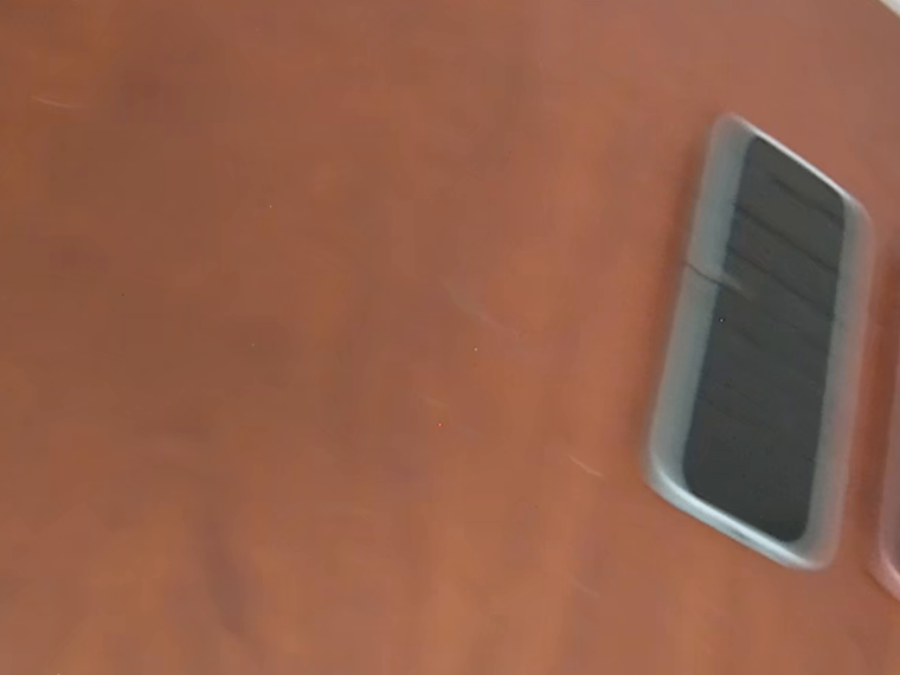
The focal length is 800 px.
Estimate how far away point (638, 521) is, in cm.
25.6
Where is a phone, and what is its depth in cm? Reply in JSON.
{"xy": [756, 394], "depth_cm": 28.1}
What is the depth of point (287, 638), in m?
0.20
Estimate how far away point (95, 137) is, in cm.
21.6
